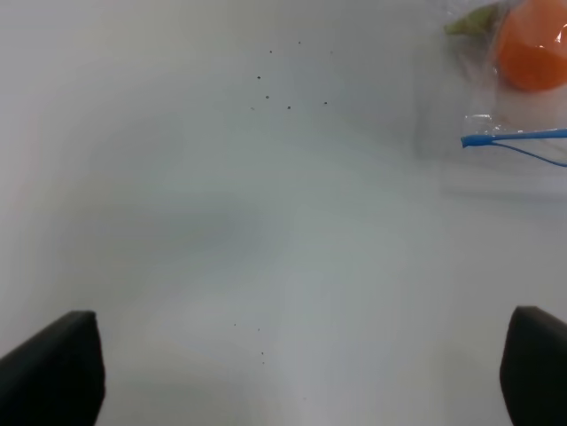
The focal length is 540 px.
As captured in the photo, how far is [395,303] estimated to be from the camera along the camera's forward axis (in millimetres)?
339

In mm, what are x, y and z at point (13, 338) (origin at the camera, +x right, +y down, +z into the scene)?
(-167, 74, 329)

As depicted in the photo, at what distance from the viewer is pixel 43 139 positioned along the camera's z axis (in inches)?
16.85

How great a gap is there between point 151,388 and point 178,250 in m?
0.094

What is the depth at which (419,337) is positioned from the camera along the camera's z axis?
32.5cm

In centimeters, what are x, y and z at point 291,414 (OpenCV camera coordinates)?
(0.1, 10.9, 29.8)

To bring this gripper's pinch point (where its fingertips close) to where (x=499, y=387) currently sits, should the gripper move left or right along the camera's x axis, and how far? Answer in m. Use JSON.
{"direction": "right", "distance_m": 0.038}

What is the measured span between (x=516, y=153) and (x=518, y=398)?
1.162ft

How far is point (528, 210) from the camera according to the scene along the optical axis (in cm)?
38.2

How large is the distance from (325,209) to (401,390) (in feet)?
0.444

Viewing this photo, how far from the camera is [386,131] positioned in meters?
0.432

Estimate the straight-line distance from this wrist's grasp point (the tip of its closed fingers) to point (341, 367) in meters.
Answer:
0.201

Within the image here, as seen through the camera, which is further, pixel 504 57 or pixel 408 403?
pixel 504 57

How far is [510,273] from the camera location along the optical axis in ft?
1.150

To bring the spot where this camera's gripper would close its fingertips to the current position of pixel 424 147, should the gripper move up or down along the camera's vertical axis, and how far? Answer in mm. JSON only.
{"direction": "up", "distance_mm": 84}

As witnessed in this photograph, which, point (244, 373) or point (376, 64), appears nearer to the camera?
point (244, 373)

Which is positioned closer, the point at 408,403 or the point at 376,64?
the point at 408,403

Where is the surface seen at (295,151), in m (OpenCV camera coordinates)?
(0.005, -0.051, 0.420)

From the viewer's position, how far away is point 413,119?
440mm

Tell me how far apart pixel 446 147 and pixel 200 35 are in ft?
0.823

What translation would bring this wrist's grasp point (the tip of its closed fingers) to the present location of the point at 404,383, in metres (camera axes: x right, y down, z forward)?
(0.062, 0.065, 0.184)

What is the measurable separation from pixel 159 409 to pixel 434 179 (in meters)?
0.246

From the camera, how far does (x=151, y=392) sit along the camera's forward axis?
0.308 m

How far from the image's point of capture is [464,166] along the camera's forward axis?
1.340 feet

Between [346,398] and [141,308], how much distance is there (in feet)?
0.454
